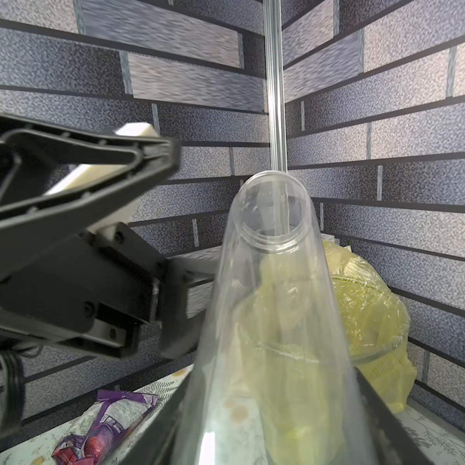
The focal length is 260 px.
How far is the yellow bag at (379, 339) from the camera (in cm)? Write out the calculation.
True size: about 23.8 cm
Opposite edges: (359, 256), (398, 412)
Apparent size = sqrt((398 - 359)^2 + (412 - 256)^2) = 161 px
Depth = focal length * true size / apparent size = 260 * 23.8 / 161 = 38.4 cm
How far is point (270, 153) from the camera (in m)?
0.79
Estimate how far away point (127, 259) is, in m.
0.16
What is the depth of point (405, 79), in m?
0.49
